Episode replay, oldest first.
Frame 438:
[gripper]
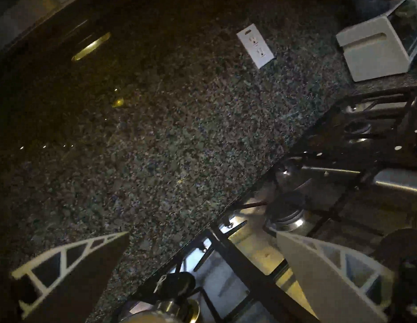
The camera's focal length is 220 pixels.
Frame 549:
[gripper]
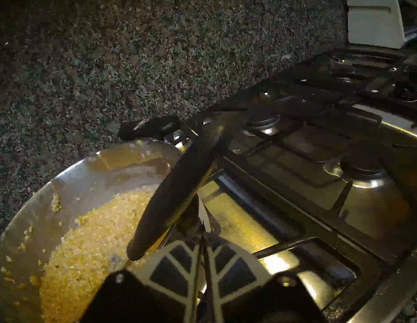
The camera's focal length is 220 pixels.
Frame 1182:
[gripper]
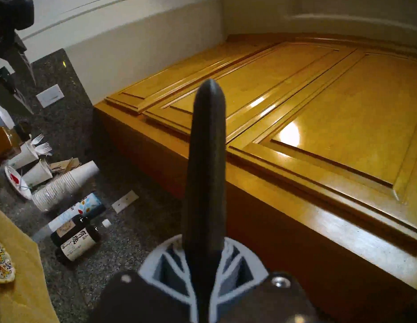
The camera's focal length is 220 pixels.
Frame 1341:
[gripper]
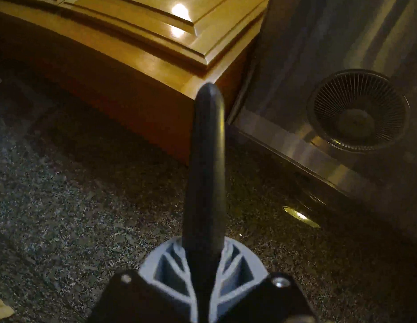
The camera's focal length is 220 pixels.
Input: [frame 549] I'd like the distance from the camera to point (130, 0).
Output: That's 42.9 centimeters.
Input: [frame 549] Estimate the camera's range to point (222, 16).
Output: Maybe 53.3 centimeters.
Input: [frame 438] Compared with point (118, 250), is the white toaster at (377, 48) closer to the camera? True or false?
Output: False
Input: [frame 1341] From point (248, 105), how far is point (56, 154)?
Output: approx 56.2 centimeters
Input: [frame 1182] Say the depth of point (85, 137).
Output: 109.9 centimeters, roughly.
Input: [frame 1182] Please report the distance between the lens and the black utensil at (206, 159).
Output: Roughly 10.6 centimeters.
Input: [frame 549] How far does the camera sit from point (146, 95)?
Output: Roughly 52.7 centimeters from the viewpoint.
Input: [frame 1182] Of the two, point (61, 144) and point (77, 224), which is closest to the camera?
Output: That would be point (77, 224).
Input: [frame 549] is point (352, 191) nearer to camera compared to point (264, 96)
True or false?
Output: True
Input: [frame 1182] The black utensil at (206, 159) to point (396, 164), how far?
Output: My estimate is 42.2 centimeters.
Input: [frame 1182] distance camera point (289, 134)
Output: The camera is 48.7 centimeters from point (289, 134).
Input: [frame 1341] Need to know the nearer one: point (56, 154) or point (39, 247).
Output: Point (39, 247) is nearer the lens.
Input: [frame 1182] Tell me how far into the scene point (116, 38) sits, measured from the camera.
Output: The camera is 103.4 centimeters from point (116, 38).
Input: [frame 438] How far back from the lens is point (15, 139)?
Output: I'd estimate 40.7 centimeters.
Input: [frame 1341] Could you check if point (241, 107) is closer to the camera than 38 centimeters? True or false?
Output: False
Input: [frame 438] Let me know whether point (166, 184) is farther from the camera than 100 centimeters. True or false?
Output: False
